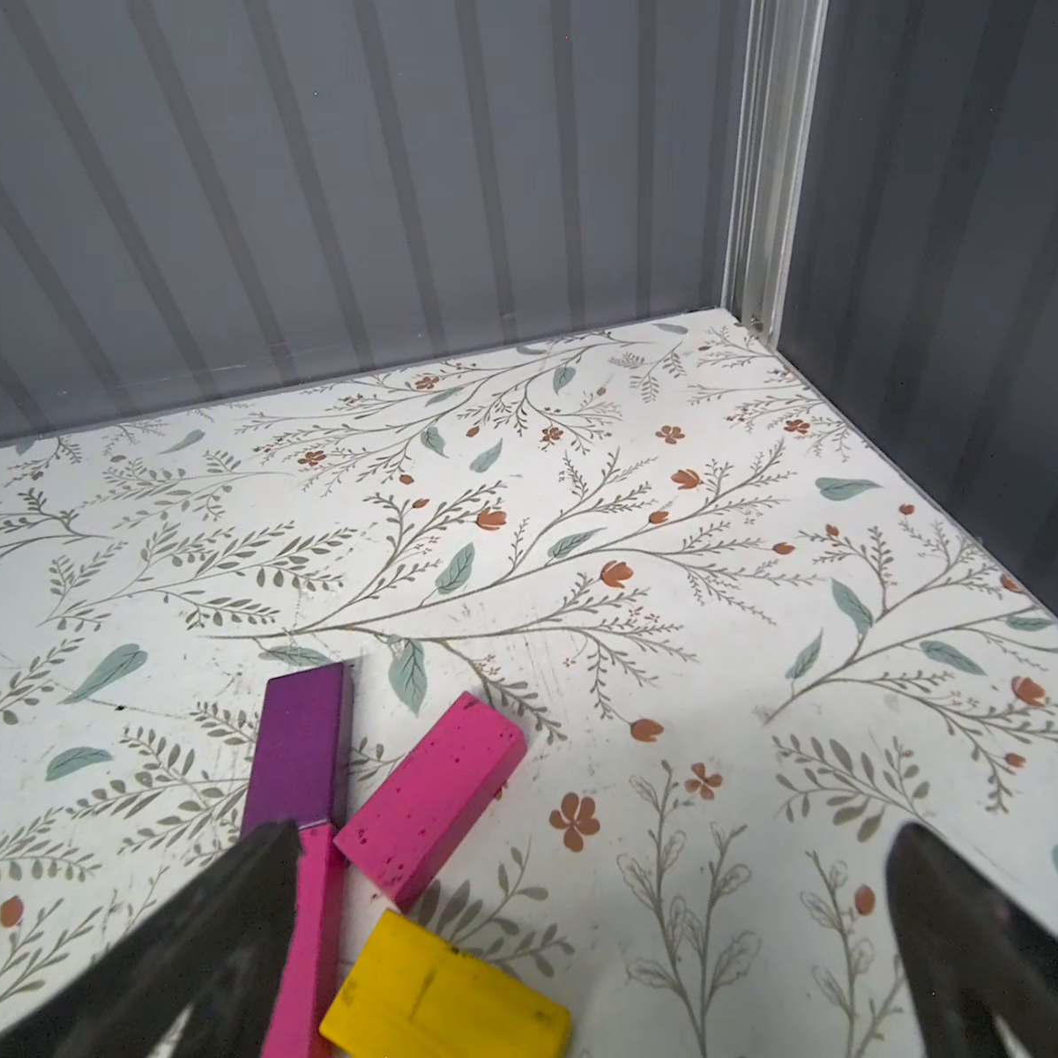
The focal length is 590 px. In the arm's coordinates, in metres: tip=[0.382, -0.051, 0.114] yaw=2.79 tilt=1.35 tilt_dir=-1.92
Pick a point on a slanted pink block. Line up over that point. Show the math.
Slanted pink block: at (407, 828)
Going straight down, the gripper lands at: (613, 1038)
Error right in the picture ≈ -0.064 m
Error up in the picture ≈ 0.046 m
Picture right, in the arm's axes = (cos(yaw), sin(yaw)) = (cos(2.79), sin(2.79)) = (-0.939, 0.344)
Picture up, in the arm's axes = (-sin(yaw), cos(yaw)) = (-0.344, -0.939)
Move = error right * picture right + error up * picture up = -0.064 * (-0.939, 0.344) + 0.046 * (-0.344, -0.939) = (0.044, -0.065) m
Target = tip + move = (0.382, -0.051) + (0.044, -0.065) = (0.426, -0.116) m
Length of the move = sqrt(0.044^2 + (-0.065)^2) = 0.078 m
Already lined up (within 0.02 m)? 0.078 >= 0.02, so no
